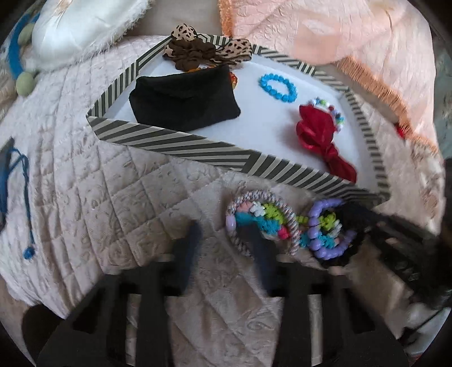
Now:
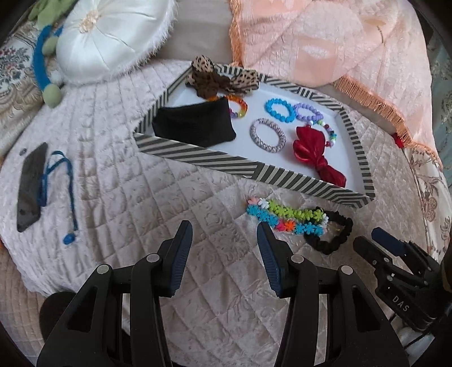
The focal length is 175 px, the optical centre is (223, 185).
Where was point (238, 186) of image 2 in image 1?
[223, 182]
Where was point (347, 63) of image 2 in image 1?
[352, 42]
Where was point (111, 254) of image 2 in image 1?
[69, 273]
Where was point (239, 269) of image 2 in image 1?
[224, 298]
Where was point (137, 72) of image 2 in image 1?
[111, 50]
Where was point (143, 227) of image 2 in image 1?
[99, 242]
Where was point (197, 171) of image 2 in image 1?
[167, 163]
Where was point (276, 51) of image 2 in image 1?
[272, 24]
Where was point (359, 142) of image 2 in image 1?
[369, 129]
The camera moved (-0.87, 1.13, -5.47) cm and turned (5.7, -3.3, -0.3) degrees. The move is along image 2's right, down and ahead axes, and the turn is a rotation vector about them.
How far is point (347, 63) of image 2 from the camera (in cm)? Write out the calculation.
Same point in image 1: (352, 42)
Lens distortion: too large to triangulate
Estimated depth ≈ 27.0 cm
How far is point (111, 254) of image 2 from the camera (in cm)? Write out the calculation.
Same point in image 1: (69, 273)
Lens distortion: too large to triangulate
Estimated depth ≈ 14.0 cm
